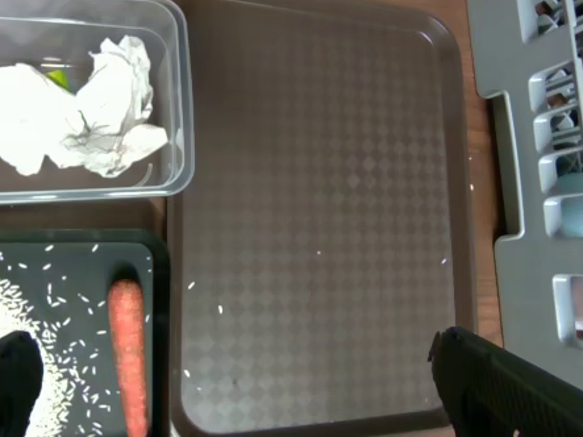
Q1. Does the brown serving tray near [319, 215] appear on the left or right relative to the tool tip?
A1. Right, no doubt.

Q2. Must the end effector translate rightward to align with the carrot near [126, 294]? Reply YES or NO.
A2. NO

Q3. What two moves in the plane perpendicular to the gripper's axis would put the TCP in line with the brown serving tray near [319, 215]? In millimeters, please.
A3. Move 81 millimeters right and 116 millimeters down.

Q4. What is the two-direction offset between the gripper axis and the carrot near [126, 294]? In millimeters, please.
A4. Shift 79 millimeters left and 132 millimeters down.

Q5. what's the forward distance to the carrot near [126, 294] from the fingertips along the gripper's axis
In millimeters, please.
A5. Around 187 millimeters to go.

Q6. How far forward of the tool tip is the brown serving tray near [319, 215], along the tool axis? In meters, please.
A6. Around 0.283 meters forward.

